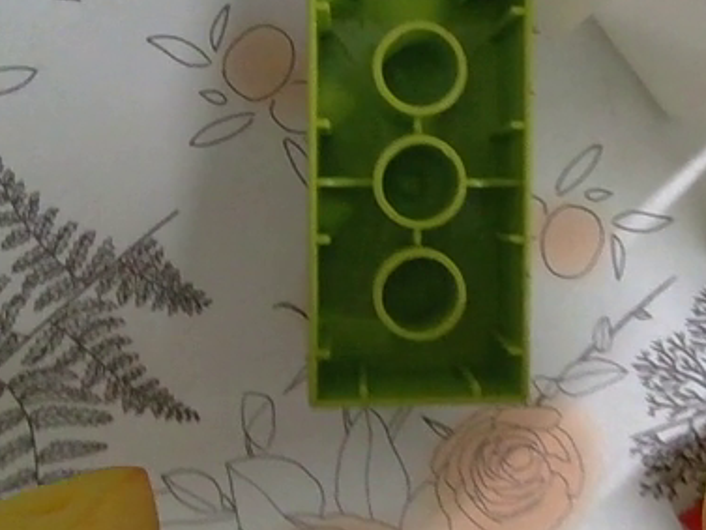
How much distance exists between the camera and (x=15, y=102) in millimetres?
123

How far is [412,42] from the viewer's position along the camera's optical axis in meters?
0.107

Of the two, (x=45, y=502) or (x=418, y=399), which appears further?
(x=418, y=399)

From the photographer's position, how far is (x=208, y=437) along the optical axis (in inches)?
5.04

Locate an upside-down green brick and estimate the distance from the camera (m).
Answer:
(420,178), 0.113 m

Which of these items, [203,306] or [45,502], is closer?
[45,502]

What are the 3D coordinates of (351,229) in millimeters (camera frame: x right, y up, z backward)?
(0, 6, -118)

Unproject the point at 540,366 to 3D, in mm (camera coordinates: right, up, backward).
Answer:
(33, -18, -127)

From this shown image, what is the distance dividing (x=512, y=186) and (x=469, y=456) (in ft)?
0.164

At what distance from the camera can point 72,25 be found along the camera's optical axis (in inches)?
4.80

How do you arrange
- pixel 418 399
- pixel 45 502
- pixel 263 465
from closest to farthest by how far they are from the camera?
pixel 45 502
pixel 418 399
pixel 263 465

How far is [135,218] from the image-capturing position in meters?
0.125

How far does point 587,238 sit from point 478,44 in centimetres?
3.9

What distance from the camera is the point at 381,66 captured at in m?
0.102

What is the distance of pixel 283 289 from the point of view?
0.126 m

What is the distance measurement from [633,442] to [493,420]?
0.085 feet

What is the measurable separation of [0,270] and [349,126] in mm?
63

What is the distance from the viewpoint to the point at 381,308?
0.343 feet
